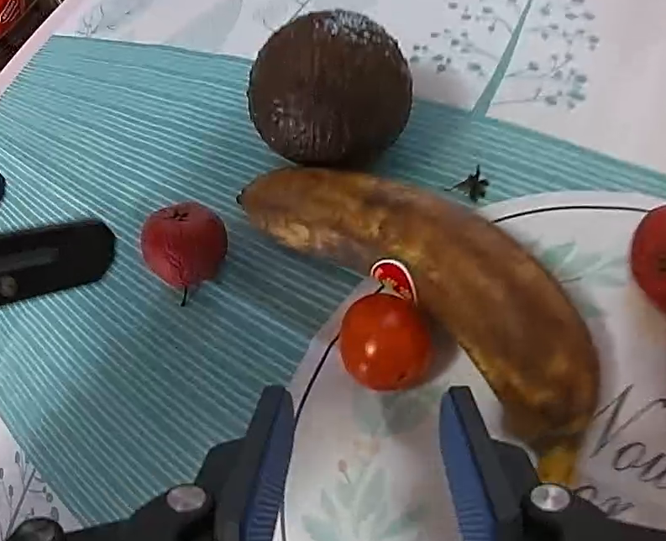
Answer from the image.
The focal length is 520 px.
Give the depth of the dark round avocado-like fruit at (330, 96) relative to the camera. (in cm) Around 16.2 centimeters.
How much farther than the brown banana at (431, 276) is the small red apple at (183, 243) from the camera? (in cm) Around 4.2 centimeters.
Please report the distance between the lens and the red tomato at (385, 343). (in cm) Around 14.8 centimeters.
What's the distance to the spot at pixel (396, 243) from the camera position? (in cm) Around 14.8 centimeters.
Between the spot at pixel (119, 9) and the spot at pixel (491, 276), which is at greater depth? The spot at pixel (119, 9).
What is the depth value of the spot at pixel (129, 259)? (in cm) Around 22.5 centimeters.
